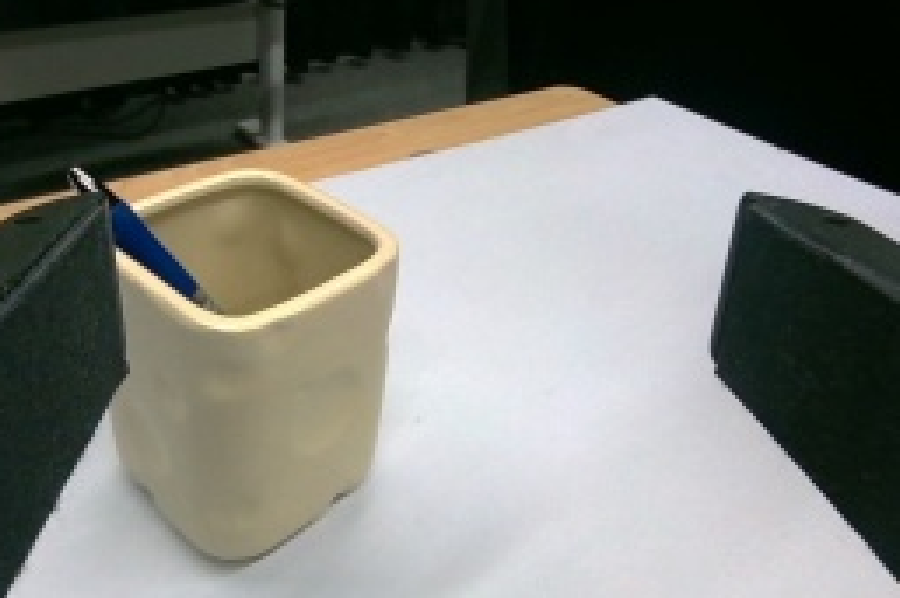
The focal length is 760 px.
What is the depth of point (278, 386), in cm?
22.3
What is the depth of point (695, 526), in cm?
29.1
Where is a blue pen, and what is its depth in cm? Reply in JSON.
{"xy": [141, 257], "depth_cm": 22.5}
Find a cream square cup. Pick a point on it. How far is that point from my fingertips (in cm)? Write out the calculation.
Where the fingertips would meet: at (401, 237), depth ≈ 10.8 cm
Cream square cup: at (246, 407), depth ≈ 22.0 cm
Ahead = object depth - fingertip depth = 22.0 - 10.8 = 11.2 cm
Right of the fingertips ≈ -4.0 cm
Down from the fingertips ≈ 4.4 cm
Total distance = sqrt(ahead^2 + right^2 + down^2) = sqrt(11.2^2 + (-4.0)^2 + 4.4^2) = 12.7 cm
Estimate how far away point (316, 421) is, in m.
0.245
